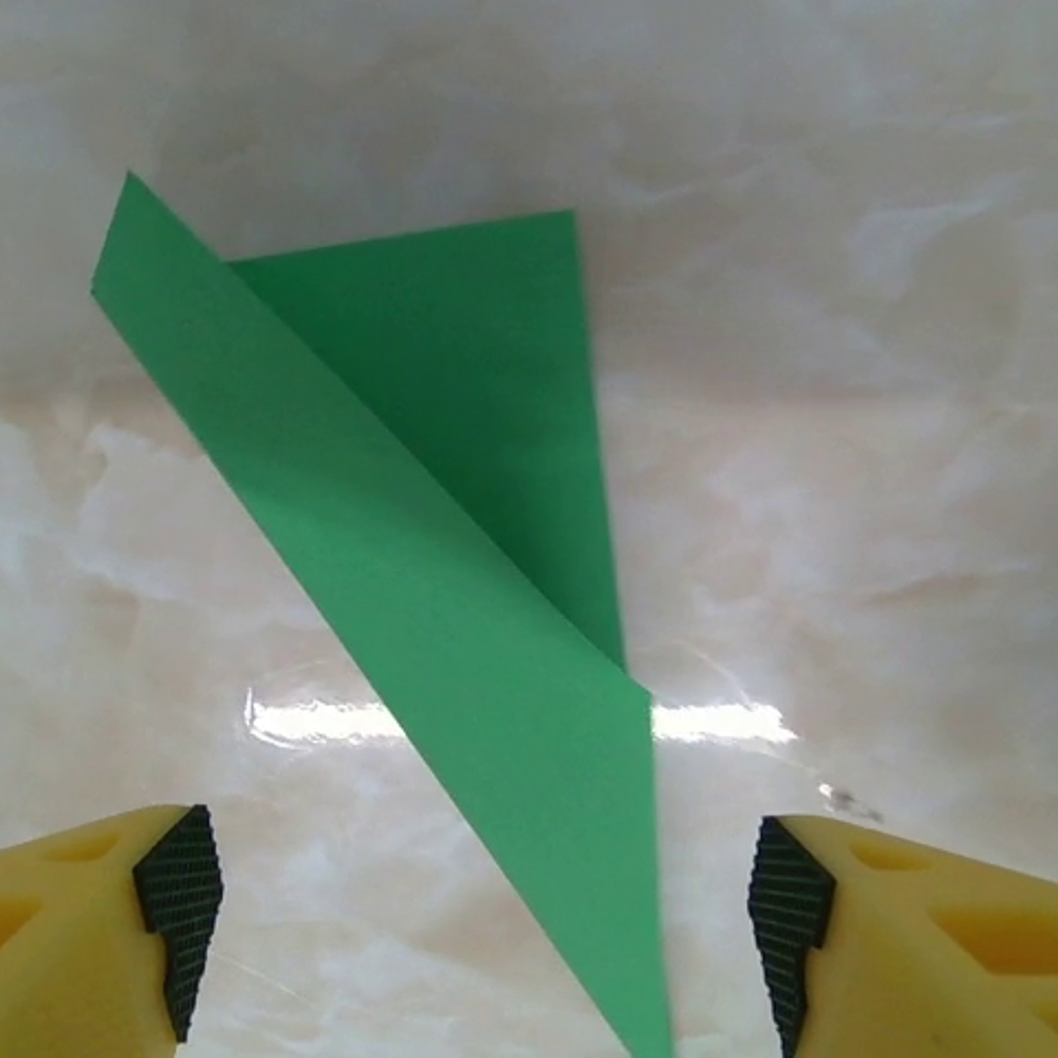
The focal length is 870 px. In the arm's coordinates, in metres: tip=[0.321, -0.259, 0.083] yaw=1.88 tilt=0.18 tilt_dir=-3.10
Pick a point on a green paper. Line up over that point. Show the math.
Green paper: at (530, 726)
Spot straight below the gripper: (468, 622)
Offset right in the image ≈ 0.011 m
Offset up in the image ≈ -0.021 m
Image right, in the arm's axes = (cos(yaw), sin(yaw)) = (cos(1.88), sin(1.88)) = (-0.304, 0.953)
Image up, in the arm's axes = (-sin(yaw), cos(yaw)) = (-0.953, -0.304)
Move = offset right × image right + offset up × image up = 0.011 × (-0.304, 0.953) + (-0.021) × (-0.953, -0.304) = (0.017, 0.017) m
Target = tip + move = (0.321, -0.259) + (0.017, 0.017) = (0.338, -0.242) m
Length of the move = √(0.017² + 0.017²) = 0.024 m
Lined up before moving (within 0.02 m)? 0.024 ≥ 0.02, so no
